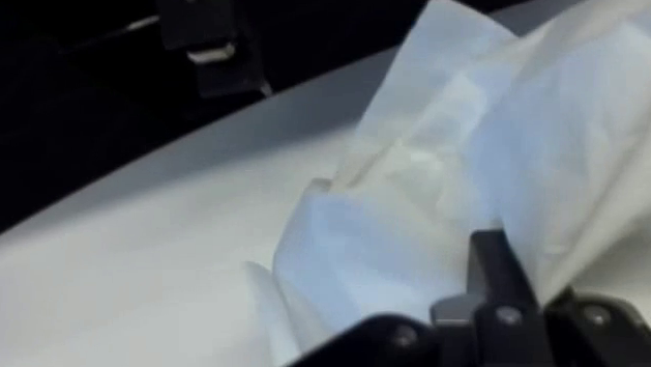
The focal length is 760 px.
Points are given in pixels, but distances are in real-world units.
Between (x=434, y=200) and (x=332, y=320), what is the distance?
3.6 cm

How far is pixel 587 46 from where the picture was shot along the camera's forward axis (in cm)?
14.4

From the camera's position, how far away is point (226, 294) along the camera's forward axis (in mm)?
307

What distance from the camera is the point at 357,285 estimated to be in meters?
0.171

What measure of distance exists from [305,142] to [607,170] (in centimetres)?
18.4

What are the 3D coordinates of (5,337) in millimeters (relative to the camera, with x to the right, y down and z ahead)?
(-129, 63, 315)

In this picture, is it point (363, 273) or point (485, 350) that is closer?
point (485, 350)

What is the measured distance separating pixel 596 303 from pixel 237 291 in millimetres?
197

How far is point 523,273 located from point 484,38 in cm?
6.2

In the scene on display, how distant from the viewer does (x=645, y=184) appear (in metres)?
0.140

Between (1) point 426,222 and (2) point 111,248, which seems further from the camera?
(2) point 111,248

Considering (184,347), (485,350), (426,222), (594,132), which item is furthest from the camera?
(184,347)

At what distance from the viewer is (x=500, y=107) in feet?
0.521

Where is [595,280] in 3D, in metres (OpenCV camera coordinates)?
(0.056, 0.020, 0.153)

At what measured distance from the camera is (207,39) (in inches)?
8.46

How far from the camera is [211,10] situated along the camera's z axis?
21.3cm

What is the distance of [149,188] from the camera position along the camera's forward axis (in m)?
0.317

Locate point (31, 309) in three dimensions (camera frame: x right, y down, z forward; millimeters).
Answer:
(-119, 51, 316)

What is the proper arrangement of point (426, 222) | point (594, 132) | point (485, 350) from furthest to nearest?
point (426, 222)
point (594, 132)
point (485, 350)

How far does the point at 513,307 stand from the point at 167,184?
0.696 feet

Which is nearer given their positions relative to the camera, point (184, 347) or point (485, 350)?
point (485, 350)

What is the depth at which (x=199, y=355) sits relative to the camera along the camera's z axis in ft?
0.999

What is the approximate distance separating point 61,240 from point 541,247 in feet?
0.760
